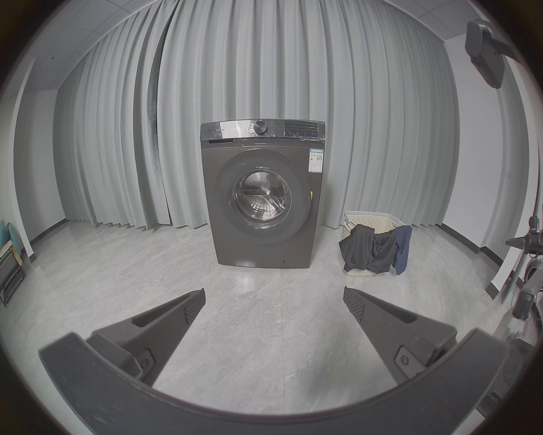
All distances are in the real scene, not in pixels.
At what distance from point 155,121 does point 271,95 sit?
1.07 m

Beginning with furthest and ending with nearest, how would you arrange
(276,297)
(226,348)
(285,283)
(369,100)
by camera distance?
(369,100), (285,283), (276,297), (226,348)

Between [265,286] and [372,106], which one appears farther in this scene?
[372,106]

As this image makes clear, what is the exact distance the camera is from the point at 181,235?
1.27 m

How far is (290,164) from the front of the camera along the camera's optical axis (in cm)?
61.1

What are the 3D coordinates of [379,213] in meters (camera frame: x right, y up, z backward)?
(0.760, 0.023, -0.891)

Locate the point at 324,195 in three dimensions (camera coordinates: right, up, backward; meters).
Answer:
(0.489, 0.196, -1.301)

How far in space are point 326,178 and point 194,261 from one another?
1267 mm

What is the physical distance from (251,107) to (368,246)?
1240 millimetres

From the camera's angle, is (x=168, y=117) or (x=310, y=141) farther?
(x=168, y=117)

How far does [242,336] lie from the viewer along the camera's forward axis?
1.677 feet

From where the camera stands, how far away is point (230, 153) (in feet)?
2.10

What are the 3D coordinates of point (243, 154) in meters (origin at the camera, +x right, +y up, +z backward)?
(-0.123, 0.287, -0.636)

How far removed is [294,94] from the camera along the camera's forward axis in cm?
93.9

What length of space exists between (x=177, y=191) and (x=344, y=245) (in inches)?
57.54

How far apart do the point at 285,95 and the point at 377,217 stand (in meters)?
1.18

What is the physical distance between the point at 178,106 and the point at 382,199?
2.10 meters

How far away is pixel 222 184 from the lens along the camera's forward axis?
26.51 inches

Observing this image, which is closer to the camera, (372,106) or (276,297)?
(276,297)

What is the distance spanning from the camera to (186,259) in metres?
0.96

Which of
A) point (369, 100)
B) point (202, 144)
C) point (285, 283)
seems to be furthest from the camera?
point (369, 100)

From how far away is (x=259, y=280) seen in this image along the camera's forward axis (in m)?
0.82

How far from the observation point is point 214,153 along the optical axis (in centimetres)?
64.1
